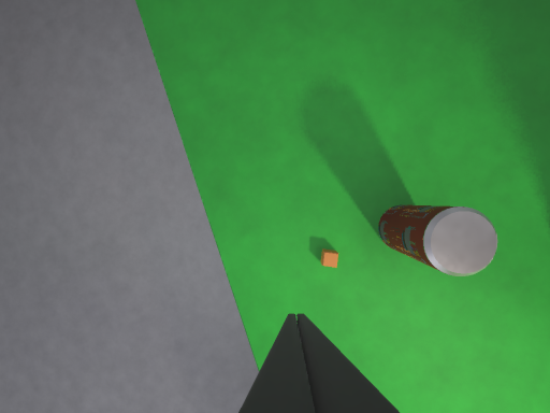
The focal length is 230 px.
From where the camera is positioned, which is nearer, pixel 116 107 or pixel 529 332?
pixel 529 332

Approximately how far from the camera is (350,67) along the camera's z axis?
13.05 inches

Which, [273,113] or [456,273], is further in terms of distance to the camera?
[273,113]

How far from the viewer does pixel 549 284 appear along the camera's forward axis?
31.8 centimetres

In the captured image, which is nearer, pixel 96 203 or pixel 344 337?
pixel 344 337

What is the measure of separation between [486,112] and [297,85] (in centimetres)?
26.9

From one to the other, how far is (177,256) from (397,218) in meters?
0.975

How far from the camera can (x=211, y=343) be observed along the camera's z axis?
1.021 metres

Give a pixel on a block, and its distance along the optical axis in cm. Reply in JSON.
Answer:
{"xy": [329, 258], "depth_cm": 31.9}

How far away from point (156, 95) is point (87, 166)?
1.504ft

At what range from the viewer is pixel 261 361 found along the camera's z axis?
351 millimetres

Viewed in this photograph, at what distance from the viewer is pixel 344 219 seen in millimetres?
337

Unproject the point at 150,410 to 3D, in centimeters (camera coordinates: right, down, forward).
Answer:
(-57.4, 94.2, 105.0)

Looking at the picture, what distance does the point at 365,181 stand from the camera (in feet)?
1.094

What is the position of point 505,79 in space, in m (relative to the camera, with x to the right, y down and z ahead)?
(0.321, -0.178, 0.316)

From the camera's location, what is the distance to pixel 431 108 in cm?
32.4

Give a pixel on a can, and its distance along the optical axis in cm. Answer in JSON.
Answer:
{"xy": [440, 237], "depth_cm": 21.1}

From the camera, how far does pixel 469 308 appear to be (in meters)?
0.326

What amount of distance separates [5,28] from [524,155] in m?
1.933
